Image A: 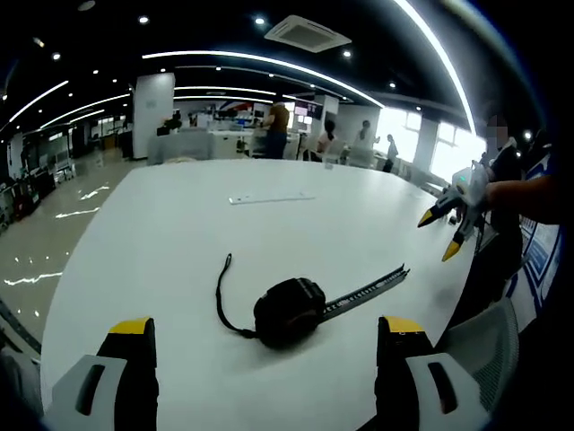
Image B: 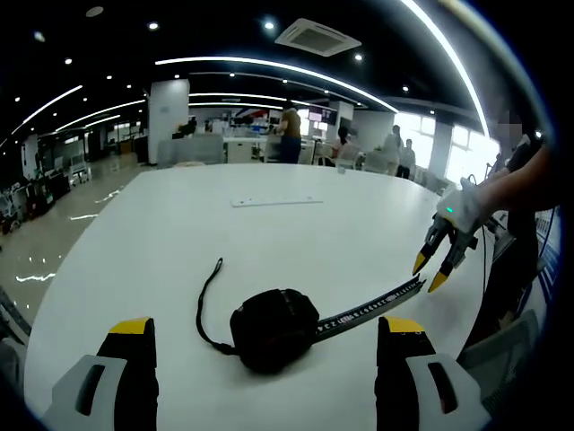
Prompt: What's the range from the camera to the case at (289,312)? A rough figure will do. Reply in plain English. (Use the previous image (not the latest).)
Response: The camera is separated from the case at (289,312) by 0.2 m.

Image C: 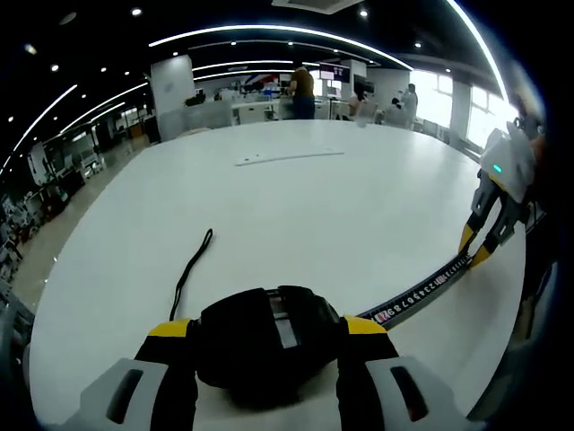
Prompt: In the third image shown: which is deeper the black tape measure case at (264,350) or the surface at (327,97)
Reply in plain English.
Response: From the camera's viewpoint, the farther of the black tape measure case at (264,350) and the surface at (327,97) is the surface at (327,97).

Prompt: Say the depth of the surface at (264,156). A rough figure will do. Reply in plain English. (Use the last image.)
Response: The surface at (264,156) has a depth from the camera of 0.5 m.

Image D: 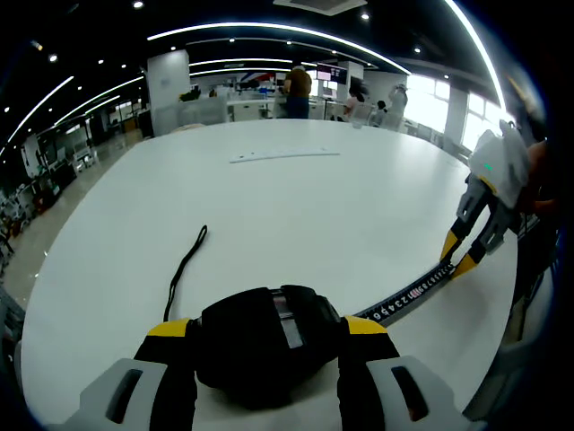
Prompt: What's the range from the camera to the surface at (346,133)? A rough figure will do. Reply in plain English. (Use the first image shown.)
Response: The surface at (346,133) lies at roughly 5.8 m from the camera.

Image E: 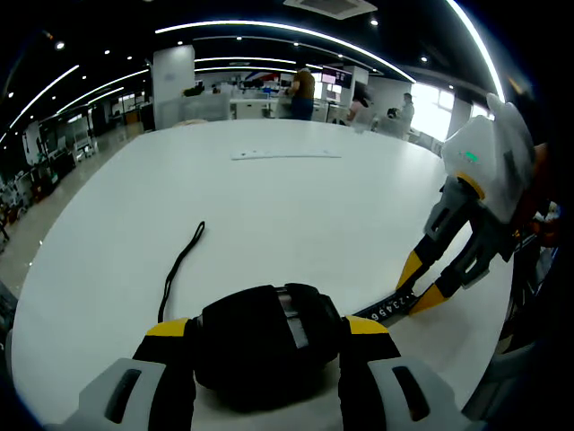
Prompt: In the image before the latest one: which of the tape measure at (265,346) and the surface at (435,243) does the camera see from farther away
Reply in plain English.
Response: Of the tape measure at (265,346) and the surface at (435,243), the camera is farther from the surface at (435,243).

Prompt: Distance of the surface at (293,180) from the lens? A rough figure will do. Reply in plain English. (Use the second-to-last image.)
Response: The estimated depth of the surface at (293,180) from the camera is 0.3 m.

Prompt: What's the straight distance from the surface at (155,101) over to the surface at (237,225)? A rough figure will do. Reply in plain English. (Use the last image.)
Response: The surface at (155,101) and the surface at (237,225) are 6.0 m apart.

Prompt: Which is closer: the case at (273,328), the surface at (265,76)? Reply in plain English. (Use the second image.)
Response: Depth-wise, of the case at (273,328) and the surface at (265,76), the nearer is the case at (273,328).

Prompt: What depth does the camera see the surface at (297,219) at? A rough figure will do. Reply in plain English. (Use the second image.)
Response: The camera depth at the surface at (297,219) is 0.5 m.

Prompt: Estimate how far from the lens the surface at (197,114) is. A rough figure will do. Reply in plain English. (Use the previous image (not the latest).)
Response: The surface at (197,114) appears at a camera distance of 0.9 m.

